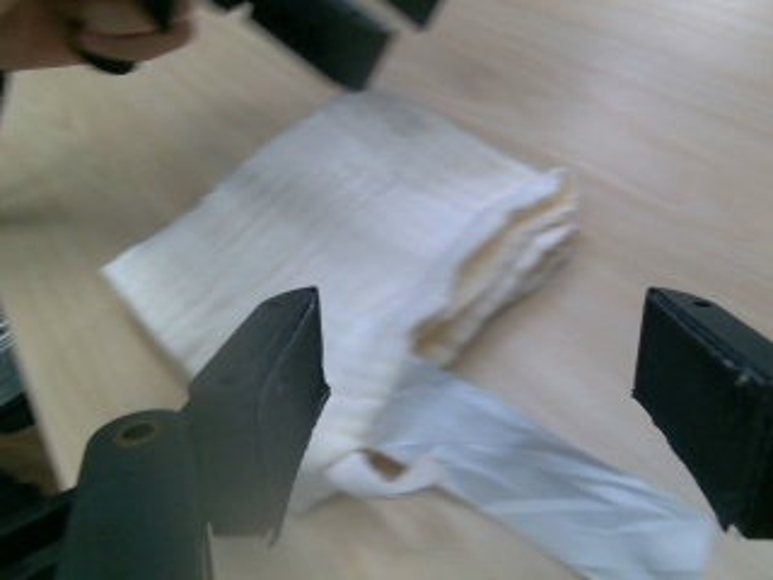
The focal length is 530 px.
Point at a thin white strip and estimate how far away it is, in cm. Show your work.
Location: (515, 472)
Opposite edges: (520, 532), (568, 445)
Size in pixels = √((568 - 520)² + (532 - 445)²) = 99 px
Physical size ≈ 2.8 cm
Distance = focal length × physical size / size in pixels = 530 × 2.8 / 99 = 15.0 cm
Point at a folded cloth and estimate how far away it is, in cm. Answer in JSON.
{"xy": [370, 228], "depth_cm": 22.6}
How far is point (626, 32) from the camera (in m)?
0.283
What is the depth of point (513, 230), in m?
0.198
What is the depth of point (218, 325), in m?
0.208
